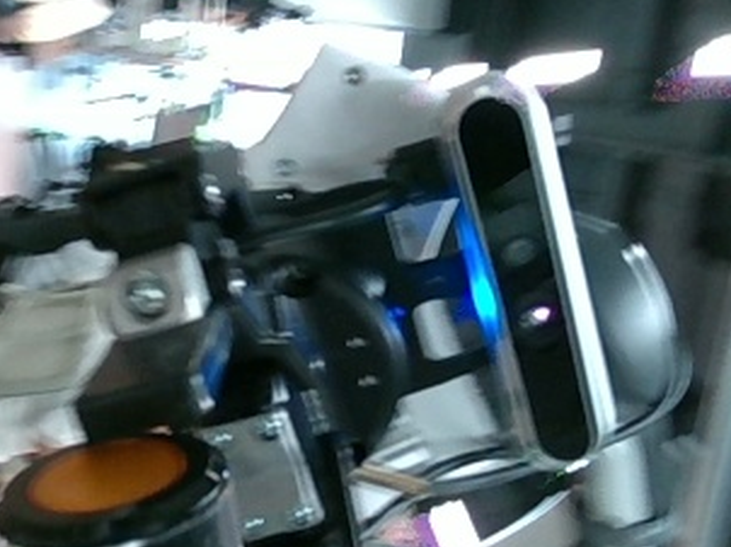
Operator: Would you say point [473, 214] lies more than 50 cm from where the camera is?
(A) No (B) Yes
Robot: (A) No
Operator: I'm trying to figure out how much farther back point [640, 373] is than point [233, 390]. Any idea?
(A) 11 cm (B) 5 cm (C) 3 cm (D) 7 cm
Robot: (A) 11 cm
Operator: How far is point [318, 308] to point [473, 214]?
(A) 5 cm (B) 25 cm (C) 9 cm (D) 15 cm
Robot: (A) 5 cm
Operator: Estimate the camera's range to point [318, 308].
(A) 13 cm (B) 27 cm (C) 54 cm (D) 7 cm
Robot: (B) 27 cm
Operator: Camera-to-point [78, 504] range?
(A) 13 cm (B) 23 cm (C) 41 cm
Robot: (A) 13 cm
Operator: What is the distance between the camera and point [93, 206]?
(A) 10 cm (B) 22 cm (C) 2 cm (D) 5 cm
Robot: (B) 22 cm
